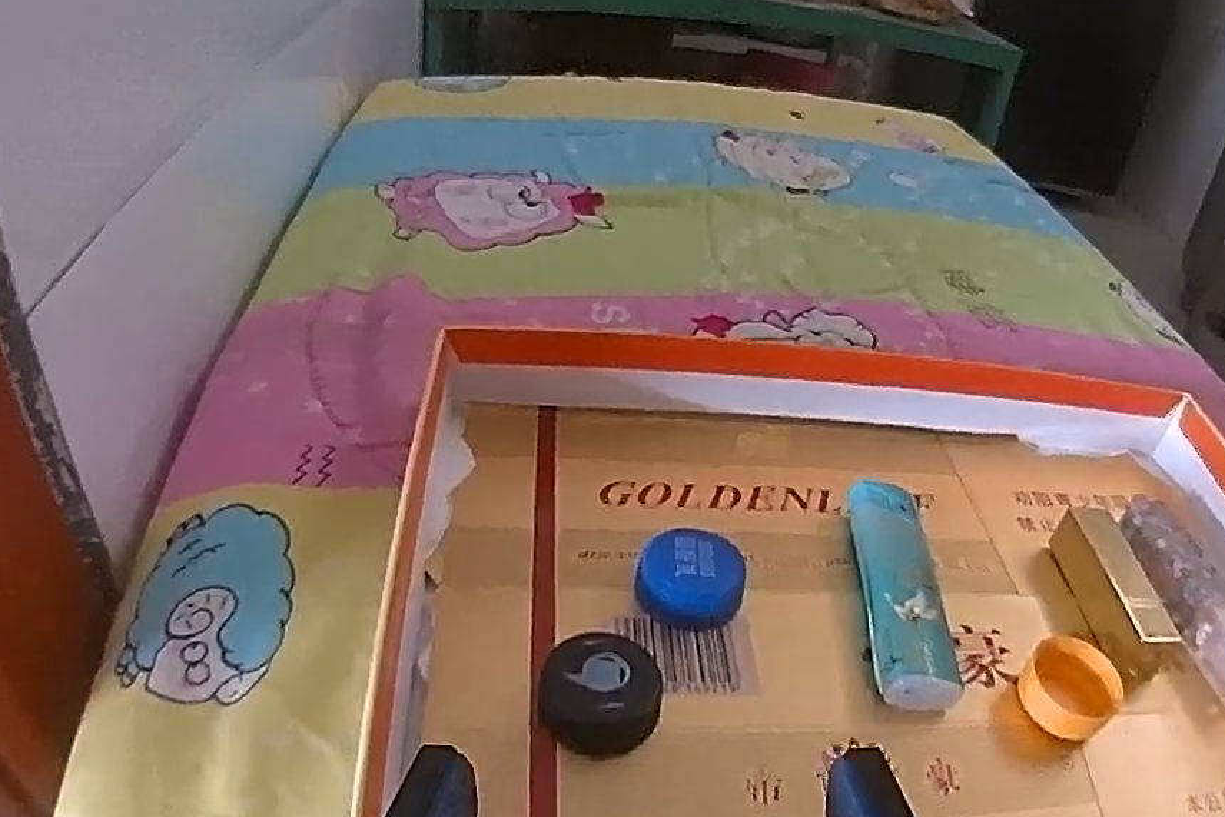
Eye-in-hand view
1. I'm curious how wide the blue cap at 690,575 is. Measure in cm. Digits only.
3.0
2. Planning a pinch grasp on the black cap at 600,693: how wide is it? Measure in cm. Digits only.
3.0
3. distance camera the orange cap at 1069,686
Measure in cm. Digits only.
23.1
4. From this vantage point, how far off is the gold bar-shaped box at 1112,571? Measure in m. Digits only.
0.254
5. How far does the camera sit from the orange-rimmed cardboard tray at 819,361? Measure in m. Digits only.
0.304
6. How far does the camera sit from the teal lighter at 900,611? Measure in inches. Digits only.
9.3
